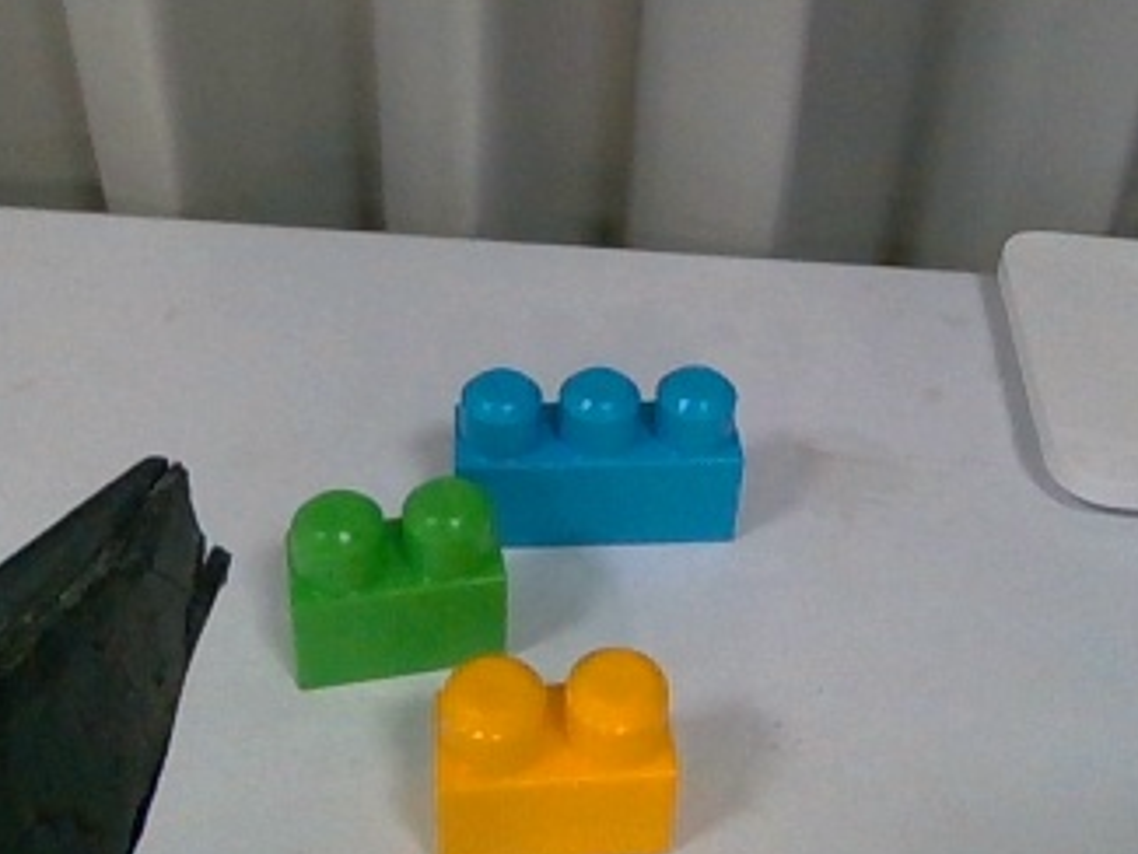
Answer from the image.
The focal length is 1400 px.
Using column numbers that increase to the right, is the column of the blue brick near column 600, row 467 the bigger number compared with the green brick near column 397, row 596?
yes
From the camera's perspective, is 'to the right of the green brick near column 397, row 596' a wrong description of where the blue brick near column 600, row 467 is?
no
